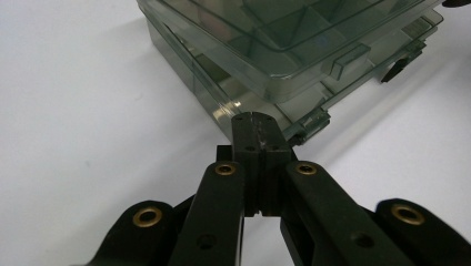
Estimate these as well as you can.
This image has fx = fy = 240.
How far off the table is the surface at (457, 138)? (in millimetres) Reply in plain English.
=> Its height is 0 mm.
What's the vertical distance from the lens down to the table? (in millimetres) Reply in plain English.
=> It's 145 mm up.
